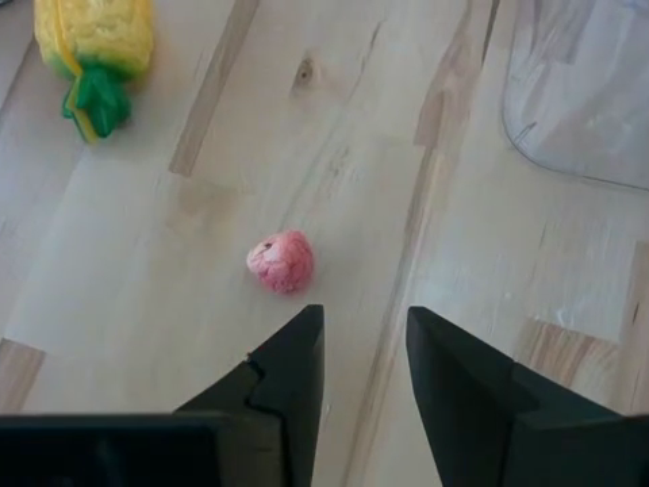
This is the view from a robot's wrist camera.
Would the small pink fruit at (283, 261) go between two walls 10mm apart? nope
Distance between the small pink fruit at (283, 261) and the yellow corn at (92, 42) please roughly 123mm
What distance separates the yellow corn at (92, 42) from the camera? roughly 184mm
